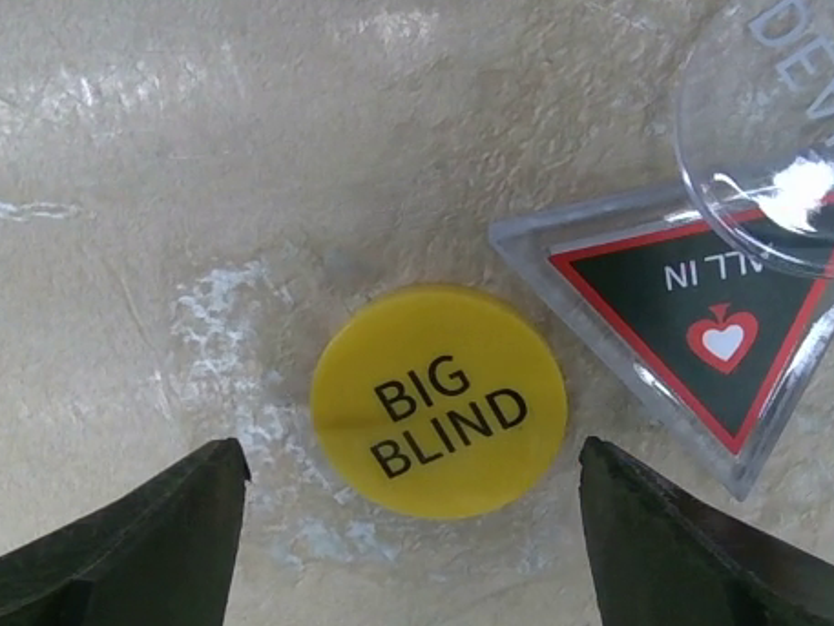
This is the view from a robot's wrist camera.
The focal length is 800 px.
What's the distance from my viewpoint to the yellow disc? In centimeters, please.
15.3 centimetres
Is the yellow disc's width bigger than 2 centimetres?
yep
